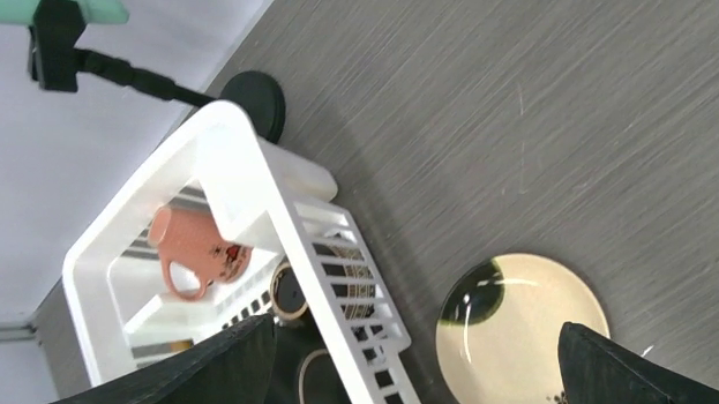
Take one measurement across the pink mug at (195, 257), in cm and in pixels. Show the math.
Real size ≈ 9.4 cm
Edge pixels: (152, 220), (225, 282)
Size in pixels = √((225 − 152)² + (282 − 220)²) = 96 px
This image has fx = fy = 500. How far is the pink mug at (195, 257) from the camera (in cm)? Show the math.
Distance = focal length × real size ÷ size in pixels = 500 × 9.4 ÷ 96 = 49.0 cm
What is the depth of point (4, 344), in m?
0.887
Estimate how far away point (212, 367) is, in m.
0.109
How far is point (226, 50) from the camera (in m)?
0.635
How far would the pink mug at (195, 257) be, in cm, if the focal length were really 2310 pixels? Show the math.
Distance = focal length × real size ÷ size in pixels = 2310 × 9.4 ÷ 96 = 226.2 cm
